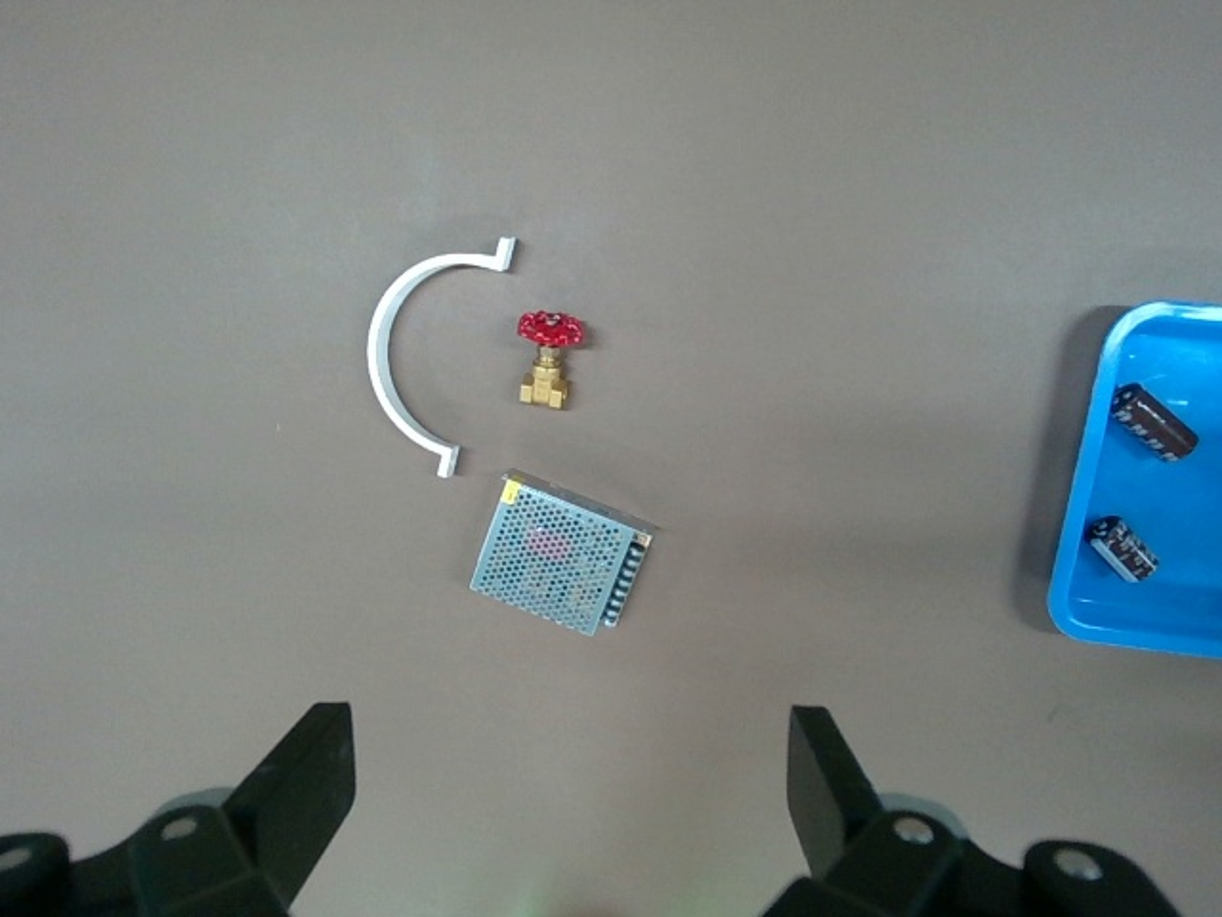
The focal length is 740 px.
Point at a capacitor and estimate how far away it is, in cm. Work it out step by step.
Position in the image: (1148, 419)
Endpoints: (1117, 392), (1187, 453)
Span in the image = √((1187 − 1117)² + (453 − 392)²) = 93 px
True span ≈ 6.7 cm
Depth = focal length × true span ÷ span in the image = 740 × 6.7 ÷ 93 = 53.3 cm
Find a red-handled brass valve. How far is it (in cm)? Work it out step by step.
Position in the image: (554, 329)
Endpoints: (536, 404), (554, 314)
Span in the image = √((554 − 536)² + (404 − 314)²) = 92 px
True span ≈ 7.3 cm
Depth = focal length × true span ÷ span in the image = 740 × 7.3 ÷ 92 = 58.7 cm
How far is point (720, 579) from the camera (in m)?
0.626
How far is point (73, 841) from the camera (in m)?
0.729
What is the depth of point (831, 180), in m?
0.563
